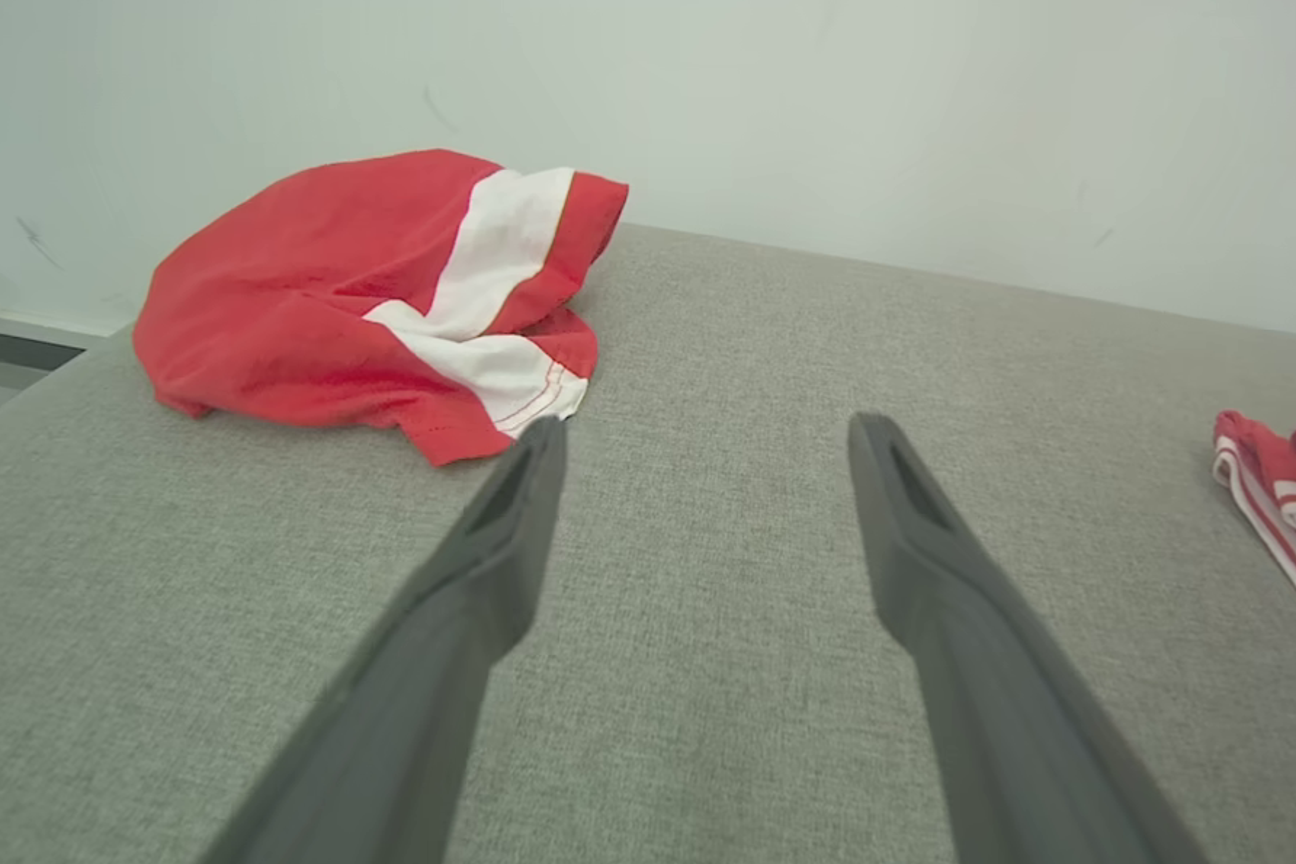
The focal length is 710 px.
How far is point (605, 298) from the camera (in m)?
0.356
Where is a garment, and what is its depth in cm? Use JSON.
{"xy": [353, 305], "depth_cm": 26.1}
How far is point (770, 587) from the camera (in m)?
0.219
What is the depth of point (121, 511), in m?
0.224
